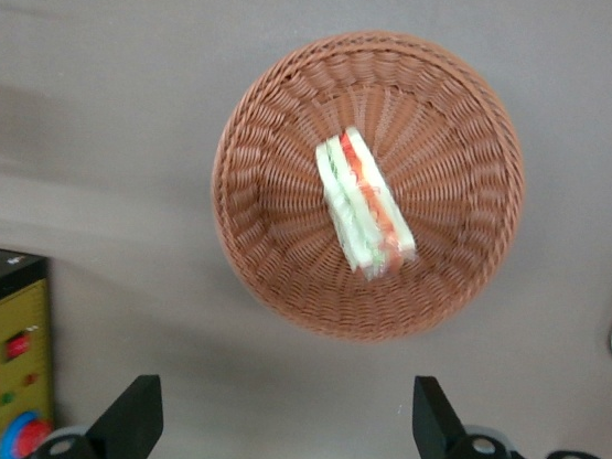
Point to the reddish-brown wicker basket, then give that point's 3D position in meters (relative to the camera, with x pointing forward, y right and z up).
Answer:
(265, 118), at (0.422, -0.039, 0.107)

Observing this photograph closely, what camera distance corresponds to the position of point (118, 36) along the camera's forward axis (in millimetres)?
443

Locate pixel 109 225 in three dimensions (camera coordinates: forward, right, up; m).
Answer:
(0.492, -0.222, 0.004)

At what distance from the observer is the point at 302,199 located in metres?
0.46

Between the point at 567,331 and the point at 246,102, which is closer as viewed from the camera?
the point at 246,102

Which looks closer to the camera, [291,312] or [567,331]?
[291,312]

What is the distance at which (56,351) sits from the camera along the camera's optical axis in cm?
53.8

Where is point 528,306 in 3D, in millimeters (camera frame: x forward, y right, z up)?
(468, 251, -87)

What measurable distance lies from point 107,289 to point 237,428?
0.24 meters

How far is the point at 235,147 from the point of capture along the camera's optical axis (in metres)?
0.41

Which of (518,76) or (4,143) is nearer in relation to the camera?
(518,76)

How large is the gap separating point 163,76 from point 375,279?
1.006 ft

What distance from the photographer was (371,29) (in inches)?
16.46

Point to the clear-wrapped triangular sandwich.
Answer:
[364,203]

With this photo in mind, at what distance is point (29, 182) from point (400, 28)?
0.43 metres

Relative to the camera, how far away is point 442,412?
0.384 feet

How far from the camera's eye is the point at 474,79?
0.37m

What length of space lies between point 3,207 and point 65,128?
0.12 metres

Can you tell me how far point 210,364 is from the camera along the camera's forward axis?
523 millimetres
